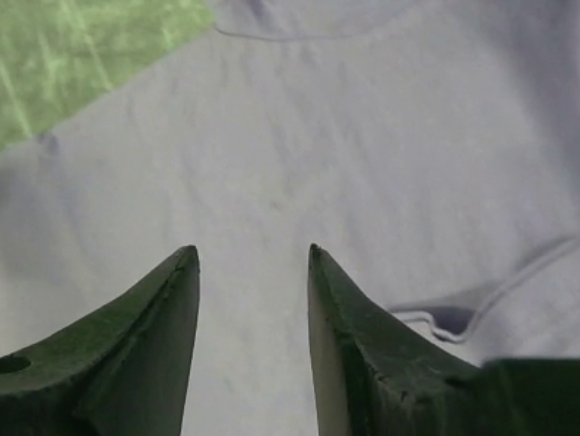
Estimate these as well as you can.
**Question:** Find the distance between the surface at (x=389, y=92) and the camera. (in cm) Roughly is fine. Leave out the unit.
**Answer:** 25

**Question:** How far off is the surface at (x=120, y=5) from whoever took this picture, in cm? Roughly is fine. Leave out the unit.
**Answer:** 33

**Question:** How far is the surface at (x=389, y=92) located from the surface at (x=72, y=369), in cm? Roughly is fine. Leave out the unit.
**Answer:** 21

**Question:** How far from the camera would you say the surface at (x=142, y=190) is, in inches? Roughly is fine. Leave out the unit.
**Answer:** 14

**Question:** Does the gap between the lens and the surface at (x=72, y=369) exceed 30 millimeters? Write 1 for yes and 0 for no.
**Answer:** 1

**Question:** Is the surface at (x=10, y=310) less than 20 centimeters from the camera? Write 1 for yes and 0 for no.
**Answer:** 0

